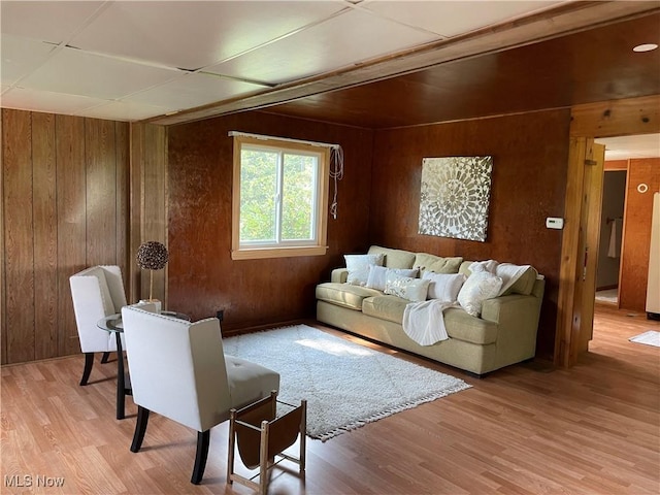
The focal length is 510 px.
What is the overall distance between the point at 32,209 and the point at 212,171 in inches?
66.4

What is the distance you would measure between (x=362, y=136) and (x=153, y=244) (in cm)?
327

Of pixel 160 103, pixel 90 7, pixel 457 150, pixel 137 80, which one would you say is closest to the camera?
pixel 90 7

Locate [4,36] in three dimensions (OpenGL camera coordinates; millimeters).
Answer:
(-1418, 919, -2207)

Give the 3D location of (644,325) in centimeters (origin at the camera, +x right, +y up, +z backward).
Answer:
(407, -101, -657)

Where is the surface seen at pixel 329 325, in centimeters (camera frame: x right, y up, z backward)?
(-1, -91, -590)

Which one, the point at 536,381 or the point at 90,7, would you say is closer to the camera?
the point at 90,7

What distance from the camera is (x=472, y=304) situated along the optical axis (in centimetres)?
450

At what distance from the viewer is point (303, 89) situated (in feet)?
10.0

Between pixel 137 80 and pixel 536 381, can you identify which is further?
pixel 536 381

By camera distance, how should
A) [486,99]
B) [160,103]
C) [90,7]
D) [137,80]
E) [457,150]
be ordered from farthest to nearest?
[457,150], [486,99], [160,103], [137,80], [90,7]

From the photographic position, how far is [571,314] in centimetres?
471

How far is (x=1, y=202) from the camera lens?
4.12m

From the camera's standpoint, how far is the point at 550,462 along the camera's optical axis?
117 inches

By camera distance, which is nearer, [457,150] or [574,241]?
[574,241]

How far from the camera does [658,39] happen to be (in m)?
2.76

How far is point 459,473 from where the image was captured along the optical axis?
282 centimetres

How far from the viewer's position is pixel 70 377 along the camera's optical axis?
4.03 meters

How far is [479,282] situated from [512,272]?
42 centimetres

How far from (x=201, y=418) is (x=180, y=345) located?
1.29ft

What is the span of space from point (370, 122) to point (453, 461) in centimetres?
411

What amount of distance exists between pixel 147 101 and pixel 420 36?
91.1 inches

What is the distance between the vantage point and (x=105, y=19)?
1.97m
